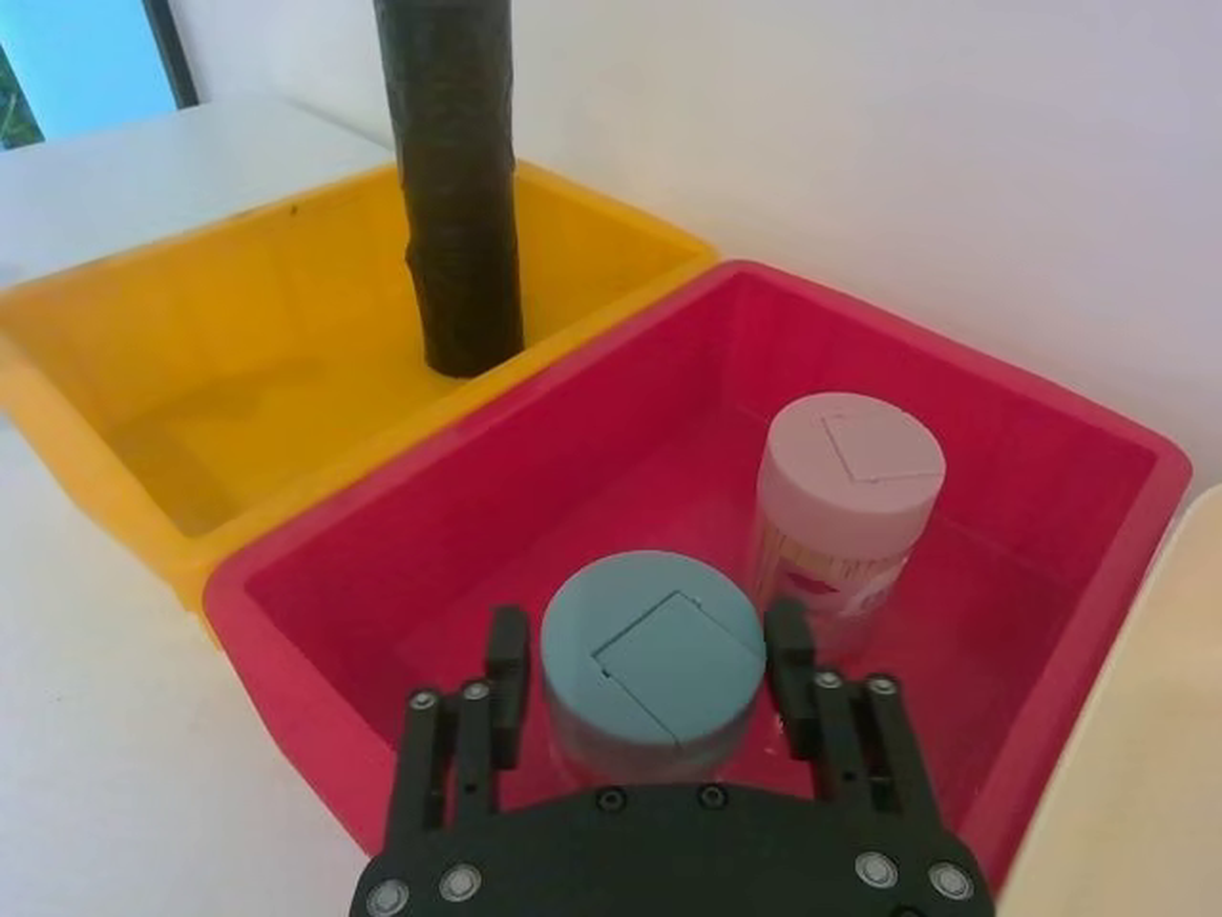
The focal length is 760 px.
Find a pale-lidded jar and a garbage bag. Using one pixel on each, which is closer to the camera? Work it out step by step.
Pale-lidded jar: pixel (848, 497), depth ≈ 20.2 cm
Garbage bag: pixel (453, 172), depth ≈ 29.1 cm
Depths: 20.2 < 29.1
Answer: pale-lidded jar
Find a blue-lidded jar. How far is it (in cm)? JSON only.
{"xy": [652, 660], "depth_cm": 16.0}
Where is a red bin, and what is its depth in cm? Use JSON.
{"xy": [365, 554], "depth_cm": 22.2}
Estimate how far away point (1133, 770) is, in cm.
23.2
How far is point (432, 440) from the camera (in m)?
0.232
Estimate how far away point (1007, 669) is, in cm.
25.5
